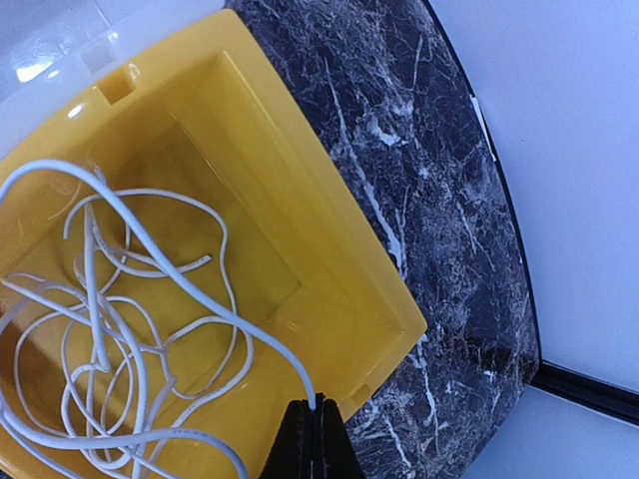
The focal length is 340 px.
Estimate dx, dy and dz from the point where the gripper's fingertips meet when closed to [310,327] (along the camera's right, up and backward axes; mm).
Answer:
(0, 14, -51)

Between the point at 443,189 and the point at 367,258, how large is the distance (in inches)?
6.00

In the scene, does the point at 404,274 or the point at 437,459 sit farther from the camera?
the point at 437,459

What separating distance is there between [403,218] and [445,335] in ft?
0.344

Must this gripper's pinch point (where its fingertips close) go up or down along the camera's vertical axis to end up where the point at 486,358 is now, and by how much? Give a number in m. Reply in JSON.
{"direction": "down", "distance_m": 0.060}

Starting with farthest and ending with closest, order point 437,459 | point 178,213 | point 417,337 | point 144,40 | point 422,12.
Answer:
point 437,459 → point 422,12 → point 178,213 → point 417,337 → point 144,40

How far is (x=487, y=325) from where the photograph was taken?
272mm

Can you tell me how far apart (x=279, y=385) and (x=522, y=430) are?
44.5cm

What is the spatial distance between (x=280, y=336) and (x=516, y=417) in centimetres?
44.4

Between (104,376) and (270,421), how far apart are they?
83 millimetres

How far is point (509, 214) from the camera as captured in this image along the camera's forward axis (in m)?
0.272

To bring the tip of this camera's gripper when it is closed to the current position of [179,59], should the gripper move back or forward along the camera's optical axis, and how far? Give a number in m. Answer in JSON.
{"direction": "back", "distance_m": 0.027}

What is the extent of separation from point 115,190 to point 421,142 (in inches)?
7.13

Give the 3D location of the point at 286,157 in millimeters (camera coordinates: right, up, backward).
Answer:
(-6, 21, -85)

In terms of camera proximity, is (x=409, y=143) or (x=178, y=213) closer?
(x=178, y=213)

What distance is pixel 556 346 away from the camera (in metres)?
0.366

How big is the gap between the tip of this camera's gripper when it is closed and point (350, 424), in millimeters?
137

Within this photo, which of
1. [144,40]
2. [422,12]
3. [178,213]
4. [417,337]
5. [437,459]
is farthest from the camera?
[437,459]

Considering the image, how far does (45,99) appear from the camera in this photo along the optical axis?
0.177ft

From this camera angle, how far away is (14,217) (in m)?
0.067

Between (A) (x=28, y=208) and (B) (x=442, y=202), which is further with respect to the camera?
(B) (x=442, y=202)

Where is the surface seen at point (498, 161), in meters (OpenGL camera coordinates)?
(0.180, 0.076, -0.288)

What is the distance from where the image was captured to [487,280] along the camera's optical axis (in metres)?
0.263

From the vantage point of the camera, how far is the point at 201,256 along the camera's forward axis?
0.149 m

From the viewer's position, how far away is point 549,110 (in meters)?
0.215

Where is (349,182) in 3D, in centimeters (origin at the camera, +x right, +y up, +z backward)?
(2.2, 3.2, -18.6)

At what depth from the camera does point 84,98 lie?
58mm
